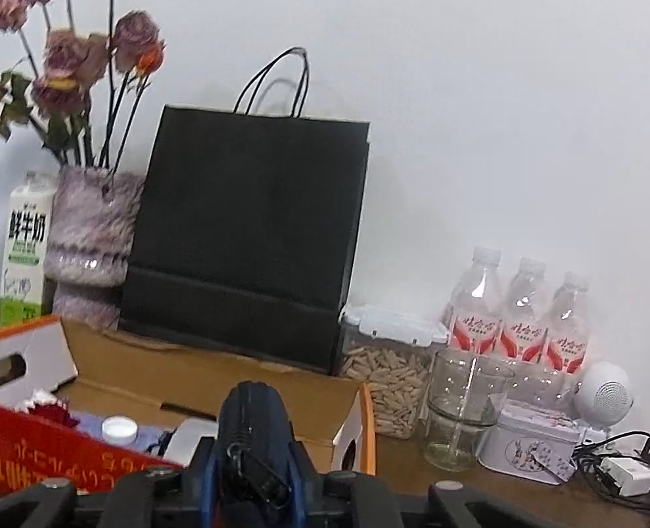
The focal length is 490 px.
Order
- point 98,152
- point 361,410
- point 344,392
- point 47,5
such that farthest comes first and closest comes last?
point 47,5, point 98,152, point 344,392, point 361,410

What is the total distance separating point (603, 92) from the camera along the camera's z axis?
1.899 ft

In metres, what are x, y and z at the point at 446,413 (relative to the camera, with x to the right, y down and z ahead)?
(0.129, 0.150, 0.480)

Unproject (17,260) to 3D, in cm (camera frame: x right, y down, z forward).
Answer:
(-43.0, -1.8, 59.4)

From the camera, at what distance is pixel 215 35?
0.651 metres

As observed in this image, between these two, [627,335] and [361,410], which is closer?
[361,410]

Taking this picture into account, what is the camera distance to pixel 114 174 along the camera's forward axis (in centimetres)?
55.6

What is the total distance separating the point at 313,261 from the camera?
521 mm

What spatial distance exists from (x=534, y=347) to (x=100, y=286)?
544mm

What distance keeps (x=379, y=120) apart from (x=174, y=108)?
260 millimetres

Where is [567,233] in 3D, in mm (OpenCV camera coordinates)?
(323, -49, 594)

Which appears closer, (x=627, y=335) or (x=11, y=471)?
(x=11, y=471)

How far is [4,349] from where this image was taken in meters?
0.366

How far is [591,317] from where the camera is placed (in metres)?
0.589

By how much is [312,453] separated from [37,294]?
1.476 ft

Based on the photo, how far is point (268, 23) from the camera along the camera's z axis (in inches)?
25.23

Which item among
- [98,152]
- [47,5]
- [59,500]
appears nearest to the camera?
[59,500]

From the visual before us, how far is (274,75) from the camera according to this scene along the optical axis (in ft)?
2.109

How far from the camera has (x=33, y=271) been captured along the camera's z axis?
1.964 ft

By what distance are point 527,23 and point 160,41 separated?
487mm

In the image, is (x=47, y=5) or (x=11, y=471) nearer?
(x=11, y=471)

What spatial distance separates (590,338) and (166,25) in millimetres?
752
